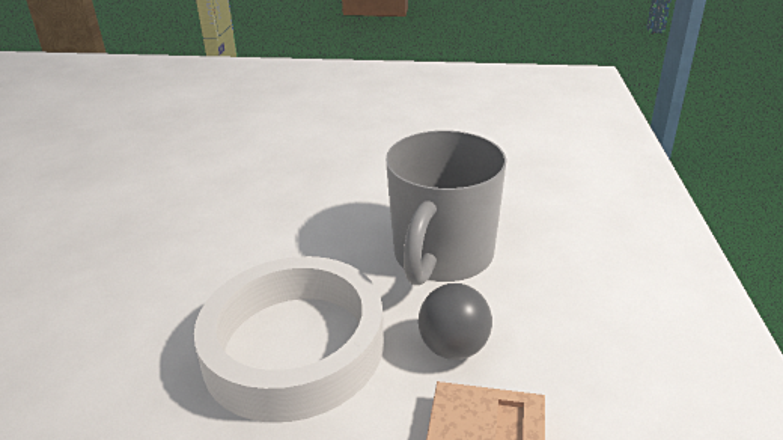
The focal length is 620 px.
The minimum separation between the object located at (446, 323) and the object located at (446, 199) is 1.2 centimeters.
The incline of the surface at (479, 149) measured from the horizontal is 88 degrees.
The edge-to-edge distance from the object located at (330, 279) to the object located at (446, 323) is 1.9 centimeters.
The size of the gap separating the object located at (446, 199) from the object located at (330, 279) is 1.7 centimeters.
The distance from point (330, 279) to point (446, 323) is 8.4 centimeters.
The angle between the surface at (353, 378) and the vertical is 0 degrees.
